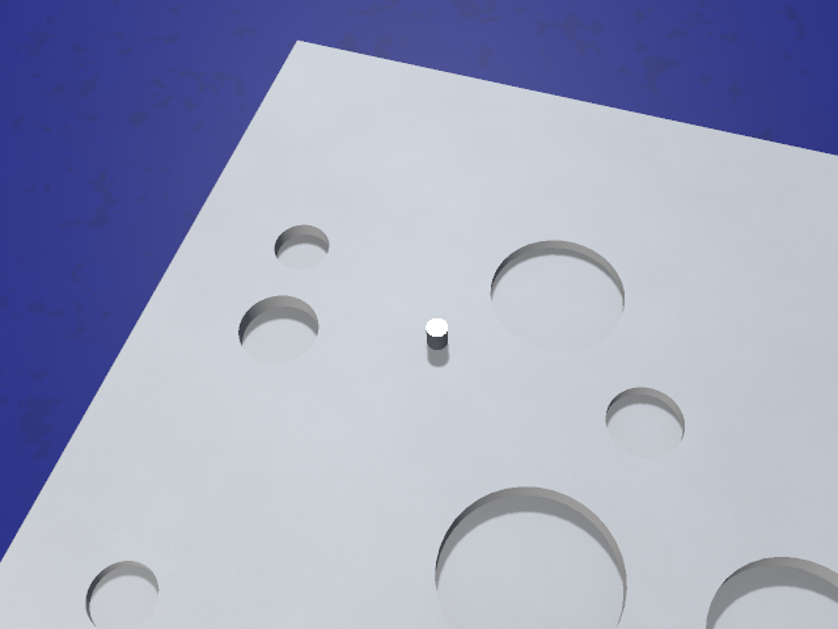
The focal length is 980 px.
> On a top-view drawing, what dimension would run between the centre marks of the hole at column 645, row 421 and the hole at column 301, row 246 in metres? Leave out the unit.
0.111
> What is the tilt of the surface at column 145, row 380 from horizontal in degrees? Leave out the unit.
0
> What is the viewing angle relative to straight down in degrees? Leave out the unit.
33
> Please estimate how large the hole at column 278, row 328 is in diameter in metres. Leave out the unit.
0.023
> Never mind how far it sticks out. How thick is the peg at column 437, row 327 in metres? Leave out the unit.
0.006
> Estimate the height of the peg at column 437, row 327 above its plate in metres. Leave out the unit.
0.007
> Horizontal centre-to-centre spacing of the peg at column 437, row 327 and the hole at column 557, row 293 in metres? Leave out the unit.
0.038
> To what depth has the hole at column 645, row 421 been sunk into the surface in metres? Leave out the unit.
0.004
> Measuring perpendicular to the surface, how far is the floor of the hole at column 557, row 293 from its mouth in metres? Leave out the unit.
0.004
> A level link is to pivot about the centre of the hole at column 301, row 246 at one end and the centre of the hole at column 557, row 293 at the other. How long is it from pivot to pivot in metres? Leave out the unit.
0.077
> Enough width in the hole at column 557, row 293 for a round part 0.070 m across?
Nope
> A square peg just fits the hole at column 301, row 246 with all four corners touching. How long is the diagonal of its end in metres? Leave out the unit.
0.016
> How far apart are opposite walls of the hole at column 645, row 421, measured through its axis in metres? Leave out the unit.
0.021
